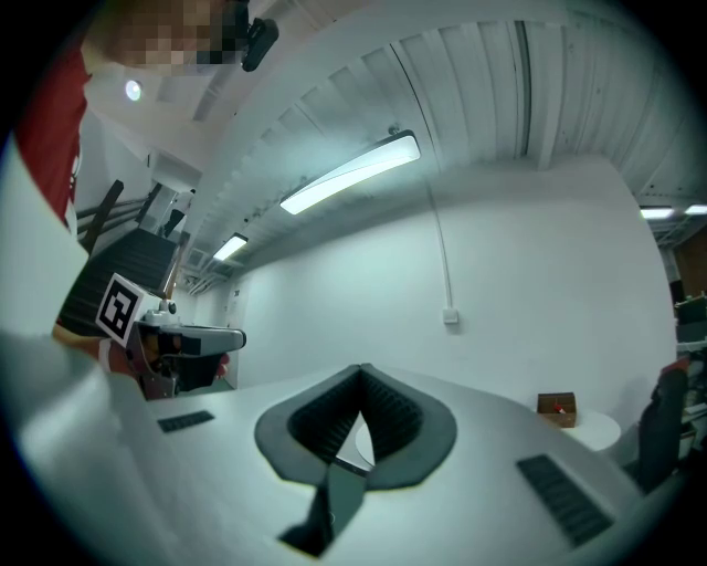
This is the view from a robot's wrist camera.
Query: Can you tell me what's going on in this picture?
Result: A fisheye view from a gripper with dark ridged fingers shows a white-walled room with ceiling lights, while a person in red on the left is beside another handheld device bearing a black-and-white square marker.
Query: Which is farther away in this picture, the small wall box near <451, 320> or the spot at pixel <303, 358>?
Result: The spot at pixel <303, 358>
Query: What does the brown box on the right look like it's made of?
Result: It looks like it is made of cardboard.
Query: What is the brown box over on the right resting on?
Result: It is resting on a round white table.
